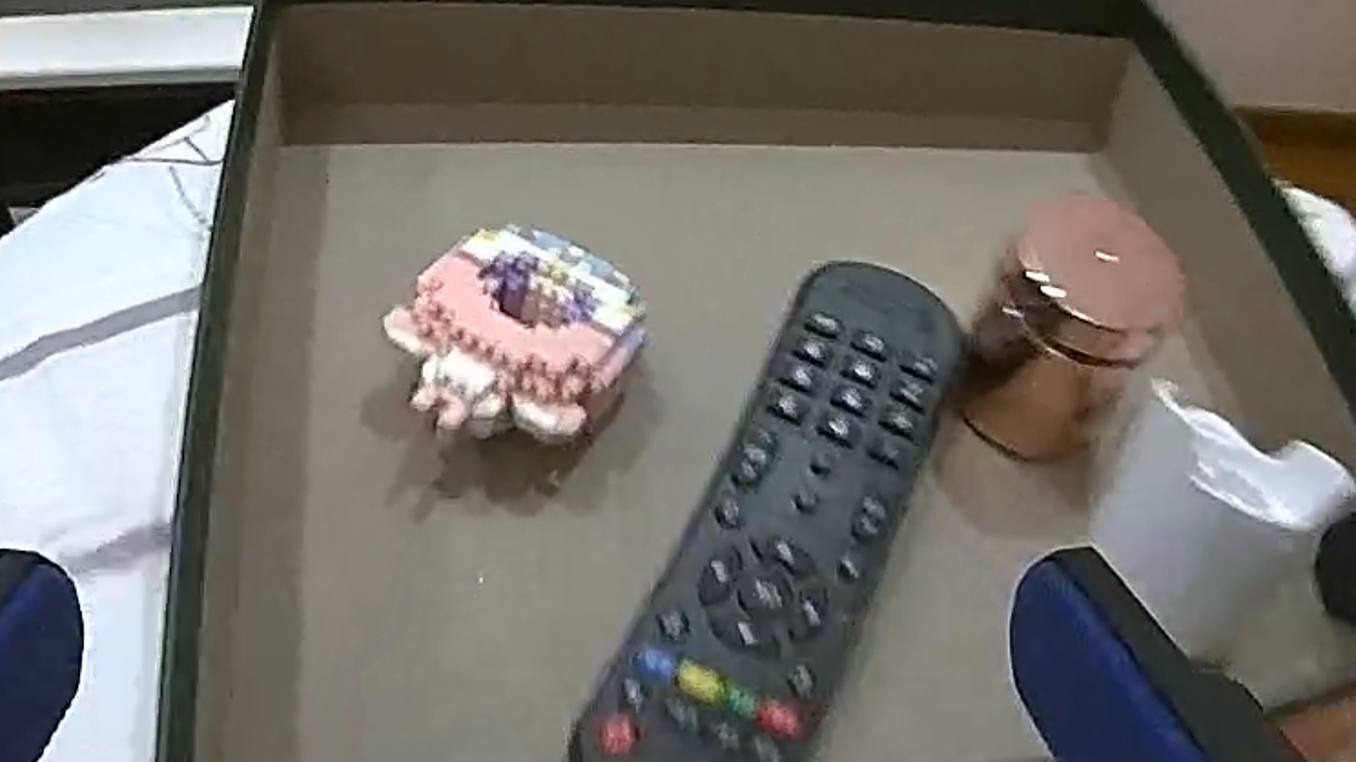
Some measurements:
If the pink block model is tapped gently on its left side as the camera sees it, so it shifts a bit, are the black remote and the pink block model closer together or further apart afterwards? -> Closer together.
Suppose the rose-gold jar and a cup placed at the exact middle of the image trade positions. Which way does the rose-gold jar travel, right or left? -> Left.
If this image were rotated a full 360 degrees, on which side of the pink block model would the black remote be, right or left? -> Right.
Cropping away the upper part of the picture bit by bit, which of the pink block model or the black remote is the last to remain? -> The black remote.
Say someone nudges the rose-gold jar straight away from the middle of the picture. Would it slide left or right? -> Right.
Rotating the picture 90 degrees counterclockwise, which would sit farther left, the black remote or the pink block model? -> The pink block model.
